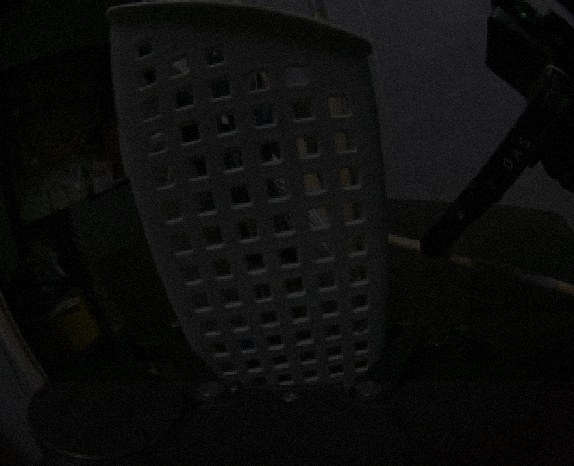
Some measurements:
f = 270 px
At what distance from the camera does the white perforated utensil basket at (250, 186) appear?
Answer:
roughly 7 centimeters
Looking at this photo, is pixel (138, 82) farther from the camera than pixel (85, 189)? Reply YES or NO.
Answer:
NO
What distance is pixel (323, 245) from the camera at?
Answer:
roughly 9 centimeters
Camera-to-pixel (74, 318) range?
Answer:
roughly 119 centimeters
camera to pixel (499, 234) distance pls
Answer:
roughly 27 centimeters
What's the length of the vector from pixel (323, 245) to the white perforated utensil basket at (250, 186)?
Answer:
roughly 3 centimeters
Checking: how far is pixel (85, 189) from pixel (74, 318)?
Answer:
roughly 97 centimeters
